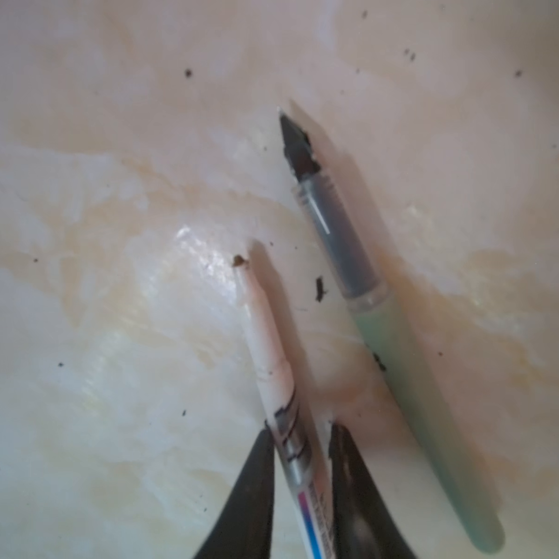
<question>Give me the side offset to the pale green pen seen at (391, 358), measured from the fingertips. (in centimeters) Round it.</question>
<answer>2 centimeters right</answer>
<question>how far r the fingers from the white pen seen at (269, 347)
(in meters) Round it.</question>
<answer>~0.03 meters</answer>
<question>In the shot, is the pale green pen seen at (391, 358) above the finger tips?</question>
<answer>yes</answer>
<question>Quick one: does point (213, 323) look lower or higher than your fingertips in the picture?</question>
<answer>higher</answer>
